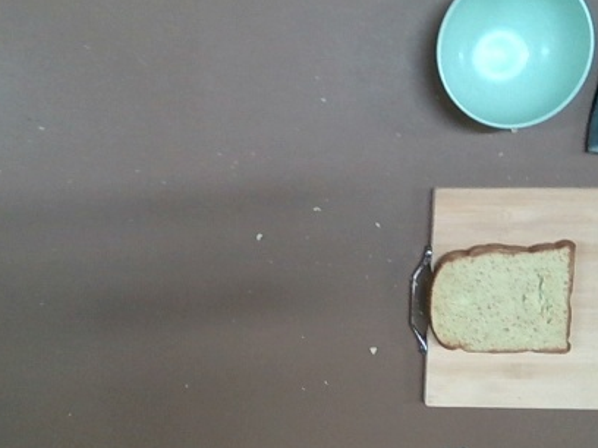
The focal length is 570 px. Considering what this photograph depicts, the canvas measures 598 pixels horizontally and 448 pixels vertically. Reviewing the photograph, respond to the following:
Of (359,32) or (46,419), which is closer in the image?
(359,32)

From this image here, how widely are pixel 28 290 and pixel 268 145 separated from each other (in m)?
0.309

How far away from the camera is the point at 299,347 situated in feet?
2.003

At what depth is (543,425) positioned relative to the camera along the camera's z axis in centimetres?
60.4

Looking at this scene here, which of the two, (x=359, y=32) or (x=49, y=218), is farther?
(x=49, y=218)

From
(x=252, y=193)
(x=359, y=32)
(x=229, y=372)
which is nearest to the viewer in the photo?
(x=359, y=32)

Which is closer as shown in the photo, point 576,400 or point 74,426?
point 576,400

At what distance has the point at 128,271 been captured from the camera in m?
0.608

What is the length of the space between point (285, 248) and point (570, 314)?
0.990 feet

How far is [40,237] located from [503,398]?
0.524 meters

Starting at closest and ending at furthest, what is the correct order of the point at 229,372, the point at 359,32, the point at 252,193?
the point at 359,32, the point at 252,193, the point at 229,372

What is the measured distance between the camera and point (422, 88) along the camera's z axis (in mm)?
553

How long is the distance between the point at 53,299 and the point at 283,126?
1.031ft

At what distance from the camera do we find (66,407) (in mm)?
644

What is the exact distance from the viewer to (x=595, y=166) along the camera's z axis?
55.3cm

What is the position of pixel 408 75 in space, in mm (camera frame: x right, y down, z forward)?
(105, -143, 551)

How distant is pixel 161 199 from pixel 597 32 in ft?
1.485

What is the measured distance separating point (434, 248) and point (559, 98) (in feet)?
0.584

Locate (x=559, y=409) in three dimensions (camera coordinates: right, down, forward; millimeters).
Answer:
(281, 200, 593)

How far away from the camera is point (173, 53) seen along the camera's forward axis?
56.3cm

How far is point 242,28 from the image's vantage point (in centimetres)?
55.4

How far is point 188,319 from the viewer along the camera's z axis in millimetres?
613

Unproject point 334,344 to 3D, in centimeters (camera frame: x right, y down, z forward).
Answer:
(3.9, 13.1, 60.7)
